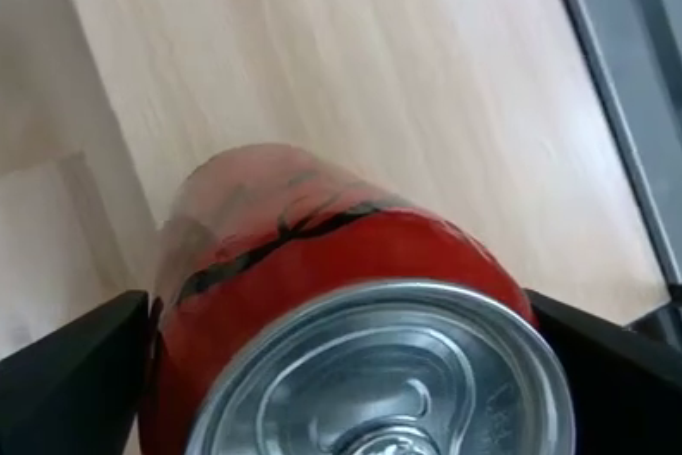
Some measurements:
Robot, is the red can at (341, 383) under 3 in from your finger tips? Yes or no?
Yes.
